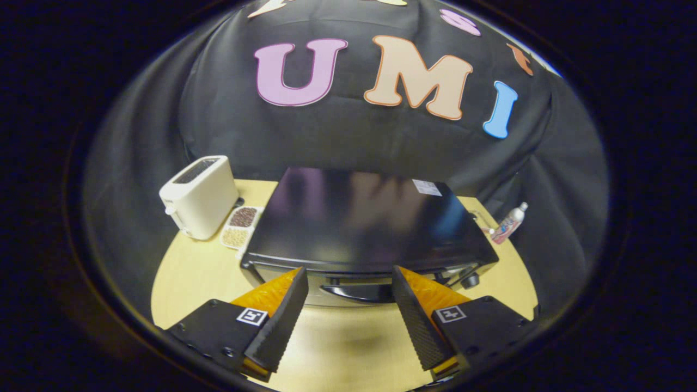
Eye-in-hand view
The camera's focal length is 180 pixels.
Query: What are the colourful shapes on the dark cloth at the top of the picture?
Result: Large decorative letters
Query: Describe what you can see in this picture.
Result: Two gripper fingers reach toward a black countertop oven on a light wooden table, with a white toaster to its left, a small bottle to its right, and colourful letters on a dark cloth behind.
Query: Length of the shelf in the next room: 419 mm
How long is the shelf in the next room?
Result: The shelf in the next room is 419 mm long.
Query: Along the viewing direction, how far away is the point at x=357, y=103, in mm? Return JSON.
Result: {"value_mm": 476}
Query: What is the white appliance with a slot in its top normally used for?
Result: It is normally used for toasting slices of bread.
